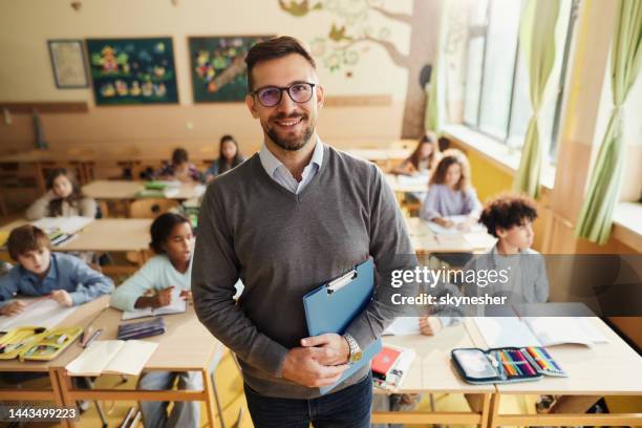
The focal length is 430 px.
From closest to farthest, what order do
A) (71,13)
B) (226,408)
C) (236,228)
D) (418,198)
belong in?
(236,228) < (226,408) < (418,198) < (71,13)

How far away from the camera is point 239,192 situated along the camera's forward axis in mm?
1119

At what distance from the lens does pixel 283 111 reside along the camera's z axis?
1.04 m

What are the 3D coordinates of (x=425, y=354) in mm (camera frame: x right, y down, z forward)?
(450, 604, 1864)

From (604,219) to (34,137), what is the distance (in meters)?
7.75

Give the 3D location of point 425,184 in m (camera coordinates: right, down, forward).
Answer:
(1.11, -0.32, 4.58)

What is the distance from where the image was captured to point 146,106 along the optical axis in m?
6.81

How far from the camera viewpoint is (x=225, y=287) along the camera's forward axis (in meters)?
1.17

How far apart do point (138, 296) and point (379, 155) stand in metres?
4.23

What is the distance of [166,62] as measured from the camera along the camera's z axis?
6582 mm

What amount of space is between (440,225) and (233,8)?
4885mm

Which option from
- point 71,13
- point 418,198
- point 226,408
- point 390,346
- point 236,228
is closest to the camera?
point 236,228

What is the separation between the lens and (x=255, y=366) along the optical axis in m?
1.19

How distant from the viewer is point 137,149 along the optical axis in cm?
682

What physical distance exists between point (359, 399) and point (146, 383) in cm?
134

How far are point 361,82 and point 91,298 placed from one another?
5.45m

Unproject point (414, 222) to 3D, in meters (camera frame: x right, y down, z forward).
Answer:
(0.78, 0.07, 3.60)

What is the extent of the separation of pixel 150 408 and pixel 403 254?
5.42ft

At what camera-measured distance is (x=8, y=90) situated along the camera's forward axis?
673cm

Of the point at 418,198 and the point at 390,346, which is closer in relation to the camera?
the point at 390,346

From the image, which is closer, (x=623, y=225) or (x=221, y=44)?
(x=623, y=225)

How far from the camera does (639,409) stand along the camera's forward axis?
2.19 m

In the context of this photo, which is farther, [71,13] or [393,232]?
[71,13]
